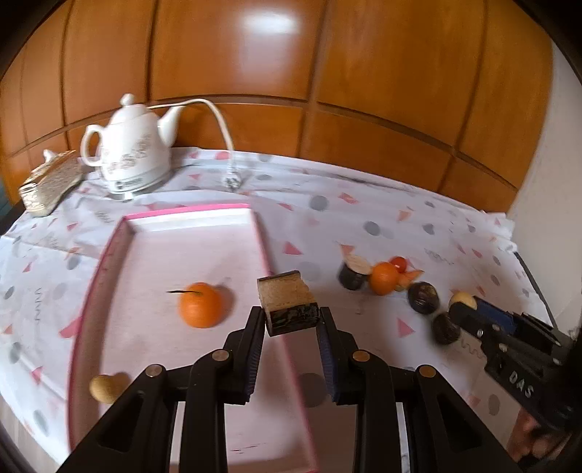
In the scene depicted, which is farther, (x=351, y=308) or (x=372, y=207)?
(x=372, y=207)

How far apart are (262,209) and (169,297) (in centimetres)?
18.3

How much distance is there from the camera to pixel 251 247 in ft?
0.88

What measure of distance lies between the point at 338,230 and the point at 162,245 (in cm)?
24.8

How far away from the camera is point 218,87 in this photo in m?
0.35

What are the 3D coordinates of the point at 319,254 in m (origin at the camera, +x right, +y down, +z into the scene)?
(0.039, 0.001, 0.283)

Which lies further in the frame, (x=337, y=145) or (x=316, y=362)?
(x=337, y=145)

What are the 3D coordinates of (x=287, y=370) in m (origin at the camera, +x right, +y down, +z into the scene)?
(-0.001, 0.083, 0.144)

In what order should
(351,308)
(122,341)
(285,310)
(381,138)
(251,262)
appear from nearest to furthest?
(285,310) < (122,341) < (351,308) < (251,262) < (381,138)

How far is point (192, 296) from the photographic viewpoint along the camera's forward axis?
16.7 cm

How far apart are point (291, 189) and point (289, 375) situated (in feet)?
1.07

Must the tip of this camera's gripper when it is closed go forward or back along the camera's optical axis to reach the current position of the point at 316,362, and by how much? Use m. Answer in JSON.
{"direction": "forward", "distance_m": 0.046}

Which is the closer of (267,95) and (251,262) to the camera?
(251,262)

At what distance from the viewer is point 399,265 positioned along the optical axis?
0.27m

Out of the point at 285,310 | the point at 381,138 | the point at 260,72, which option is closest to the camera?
the point at 285,310

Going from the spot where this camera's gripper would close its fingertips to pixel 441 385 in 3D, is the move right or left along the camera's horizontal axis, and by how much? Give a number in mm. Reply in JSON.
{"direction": "right", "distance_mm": 52}

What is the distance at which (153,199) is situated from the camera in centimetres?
31.2

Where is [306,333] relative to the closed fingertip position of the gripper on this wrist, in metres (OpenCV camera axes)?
(0.017, 0.039, 0.067)

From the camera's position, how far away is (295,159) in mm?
440

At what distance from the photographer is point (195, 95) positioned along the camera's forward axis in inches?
14.21

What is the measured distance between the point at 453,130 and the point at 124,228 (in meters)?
0.68

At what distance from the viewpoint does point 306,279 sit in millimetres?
247

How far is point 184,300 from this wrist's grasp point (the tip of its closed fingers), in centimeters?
9.3

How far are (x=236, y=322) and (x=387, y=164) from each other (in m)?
0.47

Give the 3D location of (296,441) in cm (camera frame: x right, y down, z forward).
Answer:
(0.6, 13.8, 12.2)

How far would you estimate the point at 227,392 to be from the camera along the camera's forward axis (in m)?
0.06

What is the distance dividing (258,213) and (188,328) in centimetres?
19.1
